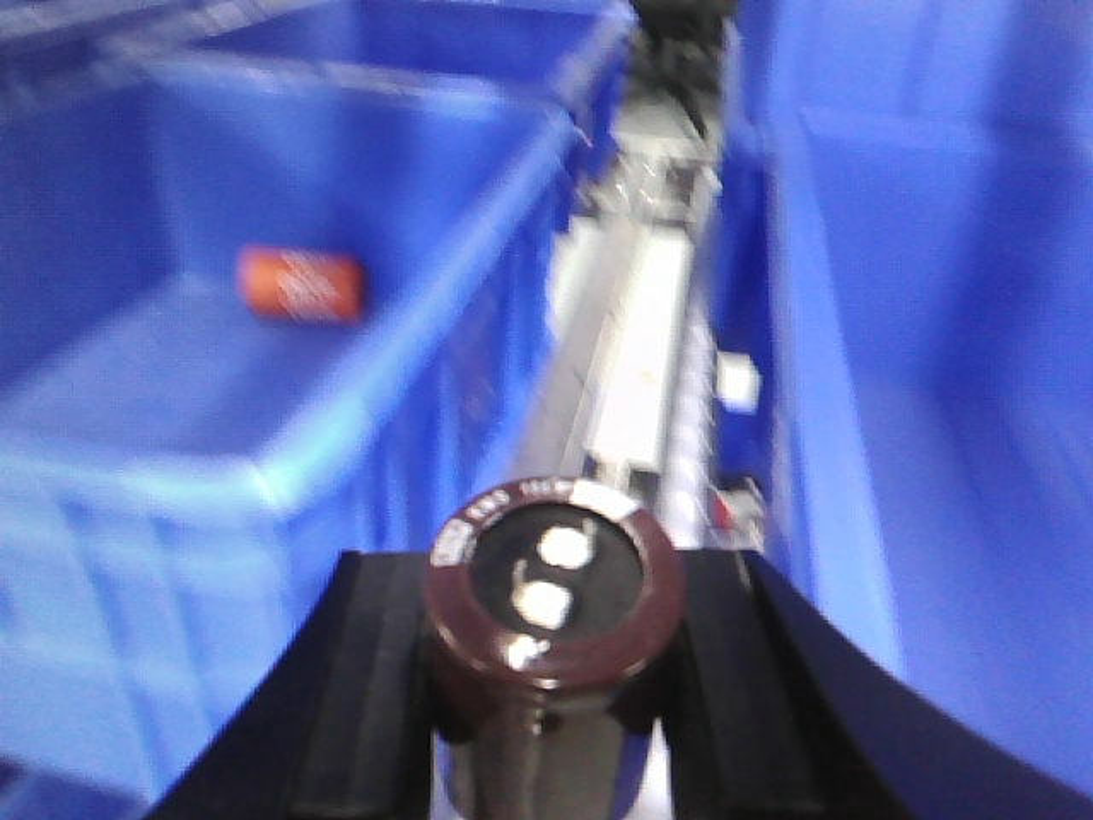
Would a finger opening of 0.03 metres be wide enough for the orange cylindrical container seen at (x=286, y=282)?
no
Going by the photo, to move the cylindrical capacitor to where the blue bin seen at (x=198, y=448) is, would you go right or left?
left
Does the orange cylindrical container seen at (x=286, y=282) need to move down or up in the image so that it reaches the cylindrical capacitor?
down
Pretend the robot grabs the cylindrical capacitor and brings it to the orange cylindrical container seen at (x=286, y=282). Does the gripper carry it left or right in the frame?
left
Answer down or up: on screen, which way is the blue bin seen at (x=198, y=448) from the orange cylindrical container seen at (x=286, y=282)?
down
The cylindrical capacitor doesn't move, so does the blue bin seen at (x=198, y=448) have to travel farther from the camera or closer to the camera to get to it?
closer
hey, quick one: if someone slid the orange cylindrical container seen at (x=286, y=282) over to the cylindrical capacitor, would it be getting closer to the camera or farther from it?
closer
